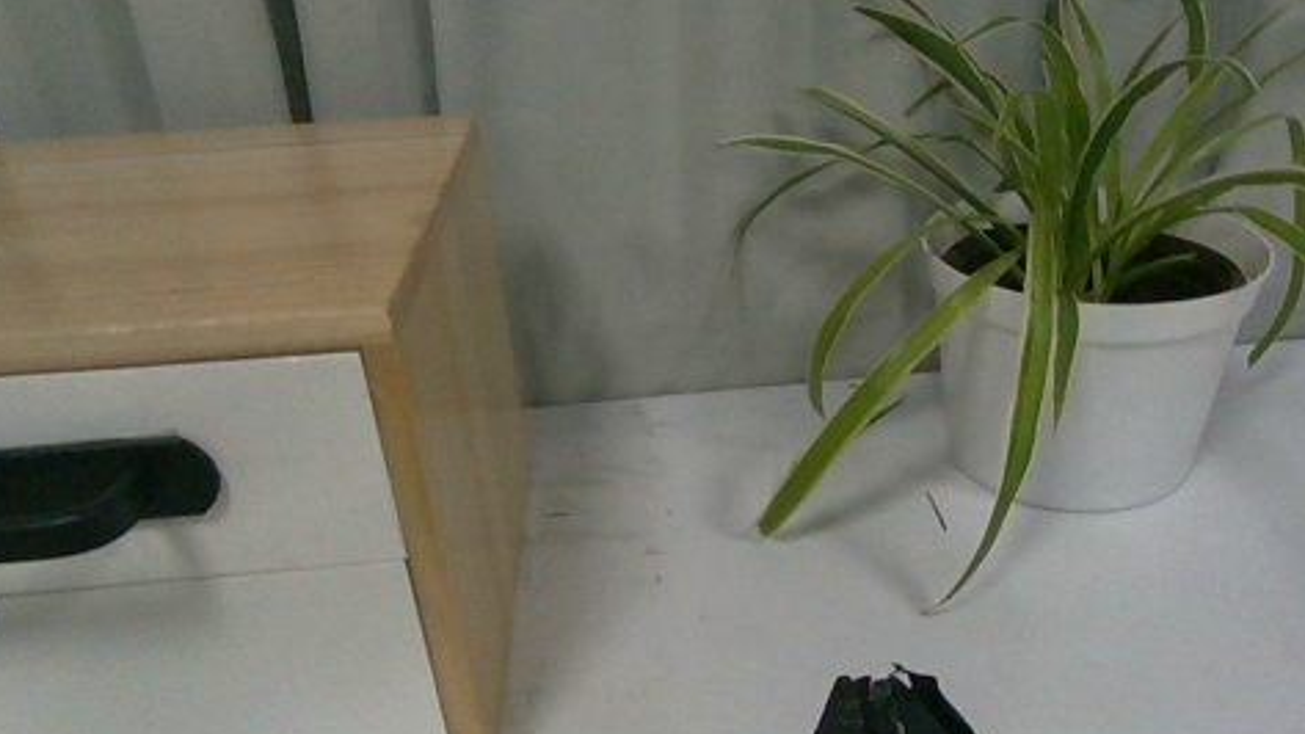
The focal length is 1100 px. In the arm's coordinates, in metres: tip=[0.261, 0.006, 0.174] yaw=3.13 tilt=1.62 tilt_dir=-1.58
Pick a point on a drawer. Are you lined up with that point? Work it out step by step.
Drawer: at (216, 685)
Spot straight below the gripper: below the picture
Gap right in the picture: about -0.203 m
Gap up in the picture: about 0.234 m
Picture right, in the arm's axes = (cos(yaw), sin(yaw)) = (cos(3.13), sin(3.13)) = (-1.000, 0.012)
Picture up, in the arm's axes = (-sin(yaw), cos(yaw)) = (-0.012, -1.000)
Move = gap right * picture right + gap up * picture up = -0.203 * (-1.000, 0.012) + 0.234 * (-0.012, -1.000) = (0.200, -0.236) m
Target = tip + move = (0.261, 0.006) + (0.200, -0.236) = (0.461, -0.230) m
Distance to move = sqrt(0.200^2 + (-0.236)^2) = 0.309 m
Lined up (within 0.02 m)? 0.309 >= 0.02, so no
